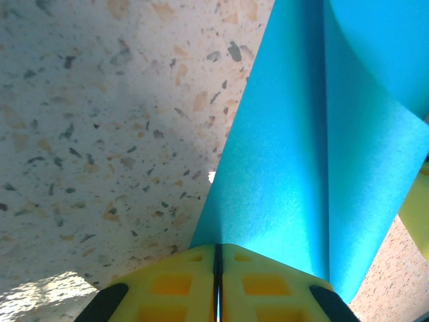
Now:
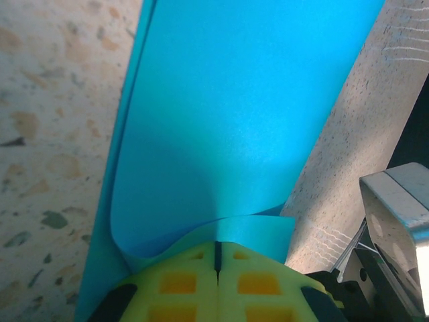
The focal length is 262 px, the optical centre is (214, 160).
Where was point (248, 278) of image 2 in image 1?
on the gripper
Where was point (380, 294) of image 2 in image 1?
out of view
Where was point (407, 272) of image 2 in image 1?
out of view
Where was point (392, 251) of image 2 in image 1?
out of view
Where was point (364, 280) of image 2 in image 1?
out of view
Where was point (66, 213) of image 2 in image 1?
[241, 50]
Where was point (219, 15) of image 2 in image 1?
out of view
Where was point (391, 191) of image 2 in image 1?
out of view
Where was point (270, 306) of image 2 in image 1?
on the gripper
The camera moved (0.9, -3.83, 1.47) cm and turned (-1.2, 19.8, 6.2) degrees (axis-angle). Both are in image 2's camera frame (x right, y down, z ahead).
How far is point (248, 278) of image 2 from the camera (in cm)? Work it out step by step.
Same point in image 1: it moves with the camera, so can't triangulate
Estimated depth ≈ 6.8 cm
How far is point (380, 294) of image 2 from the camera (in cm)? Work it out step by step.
Same point in image 1: out of view, so can't triangulate
Estimated depth ≈ 12.1 cm
